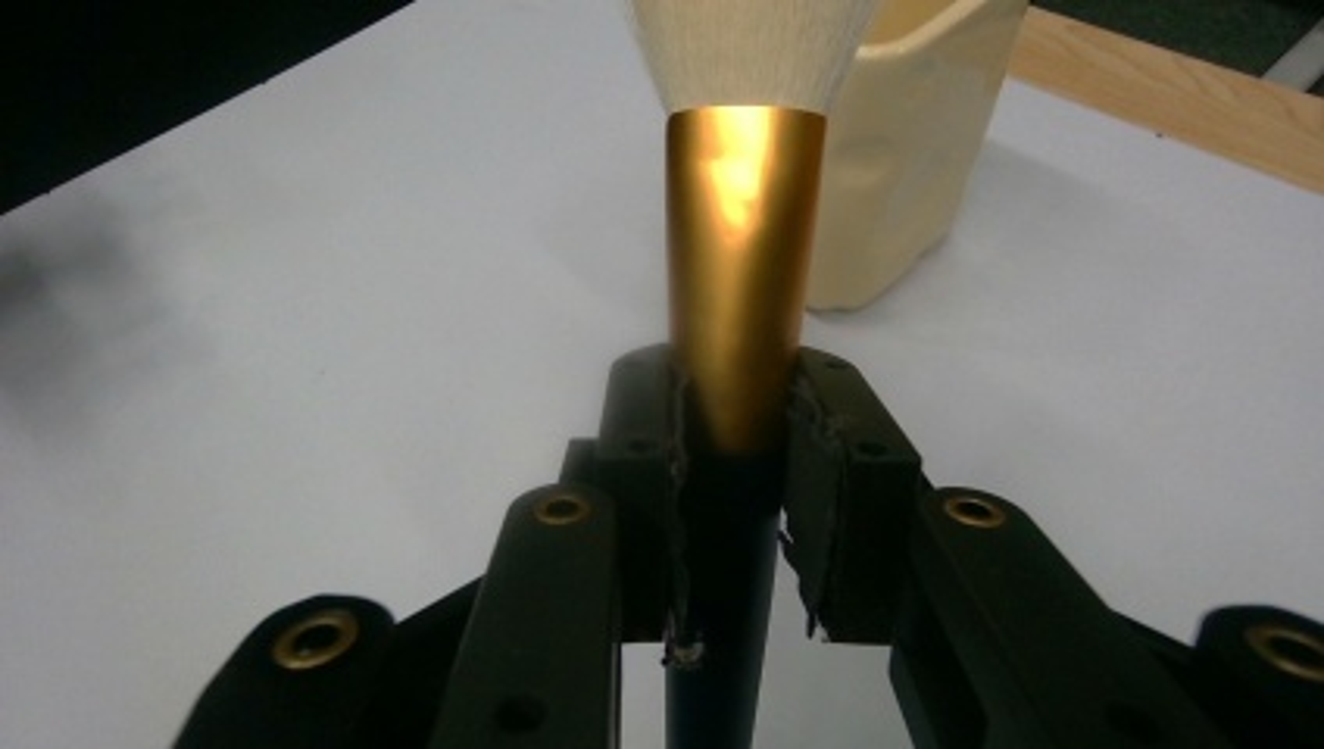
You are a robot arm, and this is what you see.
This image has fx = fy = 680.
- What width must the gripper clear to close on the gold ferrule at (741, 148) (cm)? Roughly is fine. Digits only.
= 2
